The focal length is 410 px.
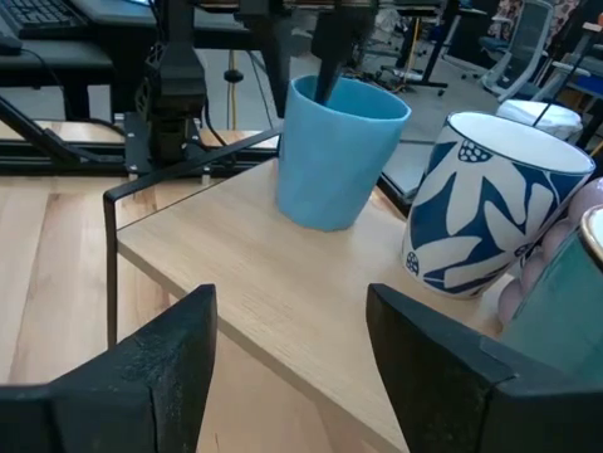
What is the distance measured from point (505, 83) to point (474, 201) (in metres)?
3.58

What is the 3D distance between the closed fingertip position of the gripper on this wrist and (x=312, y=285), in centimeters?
16.5

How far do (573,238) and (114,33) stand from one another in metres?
0.90

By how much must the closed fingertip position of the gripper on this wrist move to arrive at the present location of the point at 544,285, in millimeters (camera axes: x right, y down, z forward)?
(93, 3, 54)

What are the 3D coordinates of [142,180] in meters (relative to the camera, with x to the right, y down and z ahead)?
(-0.108, -0.031, 0.267)

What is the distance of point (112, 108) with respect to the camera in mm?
879

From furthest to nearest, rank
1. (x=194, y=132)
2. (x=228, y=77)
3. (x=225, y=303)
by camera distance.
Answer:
(x=228, y=77) > (x=194, y=132) > (x=225, y=303)

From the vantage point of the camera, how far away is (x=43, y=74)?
2.438 ft

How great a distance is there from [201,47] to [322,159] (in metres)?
0.83

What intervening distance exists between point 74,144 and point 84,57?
30.9cm

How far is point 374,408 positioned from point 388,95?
218mm

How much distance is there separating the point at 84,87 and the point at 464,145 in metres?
0.83

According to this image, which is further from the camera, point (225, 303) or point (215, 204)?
point (215, 204)

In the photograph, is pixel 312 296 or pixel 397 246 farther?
pixel 397 246

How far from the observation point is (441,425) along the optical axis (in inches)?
2.96

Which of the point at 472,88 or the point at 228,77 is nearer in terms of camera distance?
the point at 228,77

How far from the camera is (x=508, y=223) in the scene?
0.25 metres

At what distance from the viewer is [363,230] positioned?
341 mm

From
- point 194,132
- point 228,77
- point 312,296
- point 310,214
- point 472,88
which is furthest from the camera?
point 472,88

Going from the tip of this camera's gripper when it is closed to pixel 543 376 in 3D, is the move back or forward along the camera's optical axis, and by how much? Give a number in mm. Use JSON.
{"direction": "back", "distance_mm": 45}

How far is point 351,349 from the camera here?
239 mm

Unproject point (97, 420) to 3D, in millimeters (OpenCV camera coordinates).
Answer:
(-22, 21, 41)

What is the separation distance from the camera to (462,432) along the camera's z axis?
0.07 meters

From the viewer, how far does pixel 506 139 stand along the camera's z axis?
25.8cm

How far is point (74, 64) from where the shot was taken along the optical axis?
0.77m

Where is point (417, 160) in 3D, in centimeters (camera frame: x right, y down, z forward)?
(85.3, -48.9, 313.7)

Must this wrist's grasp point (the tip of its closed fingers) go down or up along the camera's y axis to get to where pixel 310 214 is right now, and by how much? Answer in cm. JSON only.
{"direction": "up", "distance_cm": 2.8}
